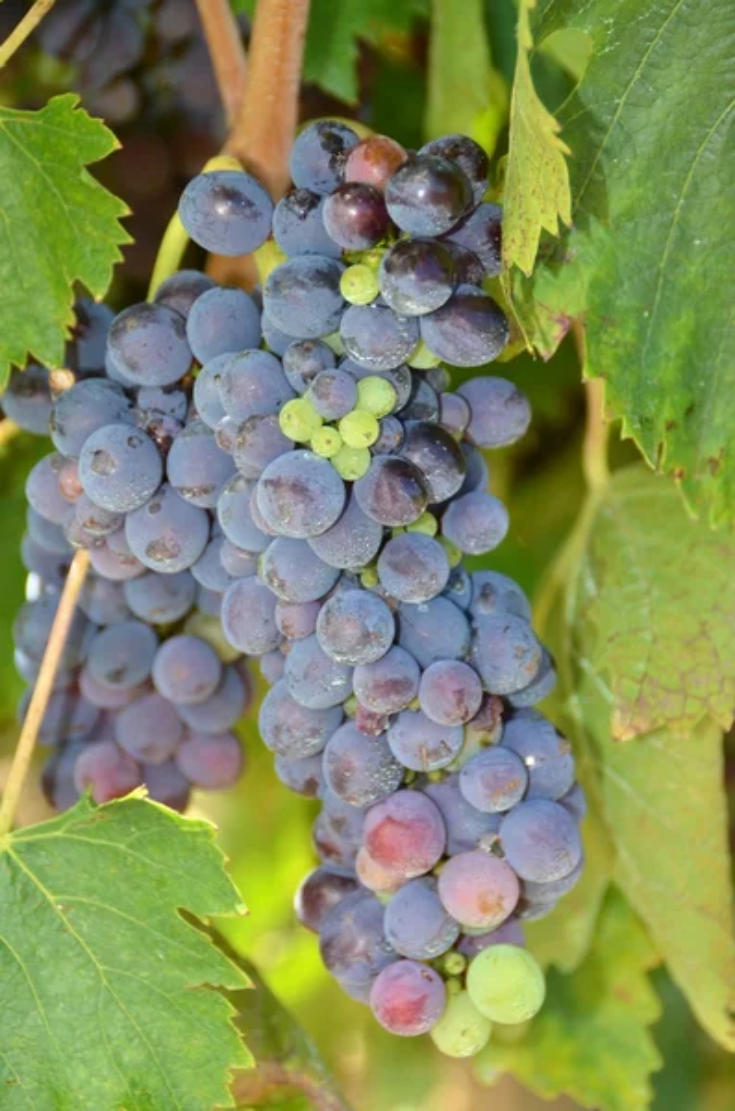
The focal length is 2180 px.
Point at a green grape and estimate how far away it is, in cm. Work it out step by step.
Pixel: (506, 984)
Opposite edges: (478, 954), (534, 1013)
Span in the image = √((534 - 478)² + (1013 - 954)²) = 81 px
Physical span ≈ 1.4 cm
Distance = focal length × physical span / span in the image = 2180 × 1.4 / 81 = 37.7 cm
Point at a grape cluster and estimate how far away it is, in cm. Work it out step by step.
Pixel: (387, 574)
Opposite edges: (321, 123), (454, 1048)
Span in the image = √((454 - 321)² + (1048 - 123)²) = 935 px
Physical span ≈ 16.5 cm
Distance = focal length × physical span / span in the image = 2180 × 16.5 / 935 = 38.5 cm
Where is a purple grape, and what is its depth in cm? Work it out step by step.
Pixel: (226, 212)
Opposite edges: (182, 195), (269, 228)
Span in the image = √((269 - 182)² + (228 - 195)²) = 93 px
Physical span ≈ 1.7 cm
Distance = focal length × physical span / span in the image = 2180 × 1.7 / 93 = 39.8 cm
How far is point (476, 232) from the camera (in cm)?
38.4
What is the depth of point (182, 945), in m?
0.41
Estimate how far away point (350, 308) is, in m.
0.37
